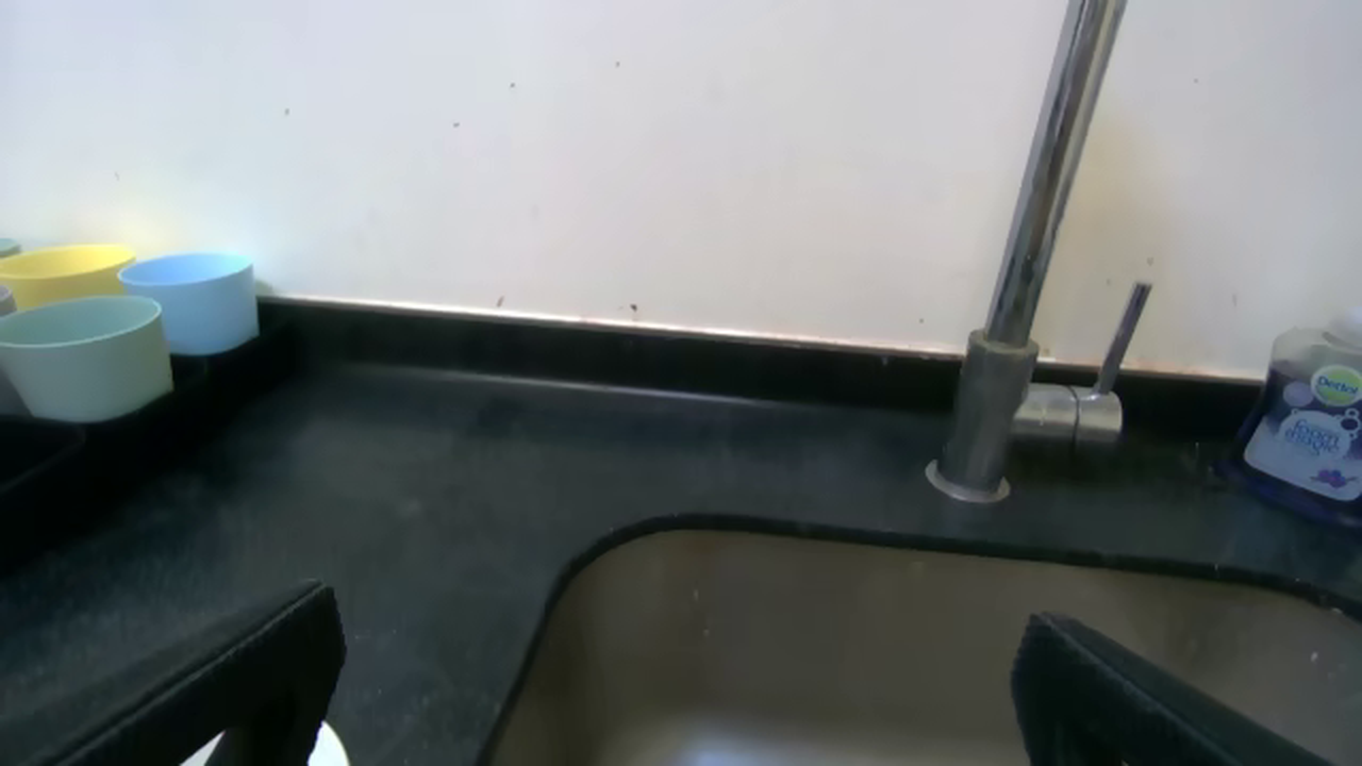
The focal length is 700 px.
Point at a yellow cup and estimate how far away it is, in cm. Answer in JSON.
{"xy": [50, 275], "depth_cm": 43.9}
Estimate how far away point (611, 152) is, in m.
0.46
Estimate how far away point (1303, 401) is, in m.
0.38
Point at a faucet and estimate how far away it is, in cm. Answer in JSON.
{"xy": [1009, 407], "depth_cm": 37.0}
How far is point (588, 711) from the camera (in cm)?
30.7
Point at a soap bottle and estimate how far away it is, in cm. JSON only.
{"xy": [1299, 450], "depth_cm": 38.3}
